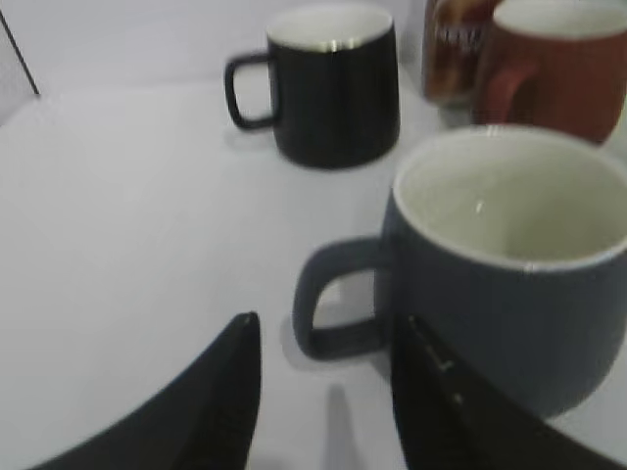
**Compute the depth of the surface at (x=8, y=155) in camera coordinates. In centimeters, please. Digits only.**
37.6

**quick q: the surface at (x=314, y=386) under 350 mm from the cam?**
Yes.

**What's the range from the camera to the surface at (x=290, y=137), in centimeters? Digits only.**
31.9

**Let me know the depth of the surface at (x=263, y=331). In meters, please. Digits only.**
0.219

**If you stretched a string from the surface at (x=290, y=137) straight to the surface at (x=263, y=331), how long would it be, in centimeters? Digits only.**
14.6

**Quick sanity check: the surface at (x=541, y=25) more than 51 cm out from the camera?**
No.

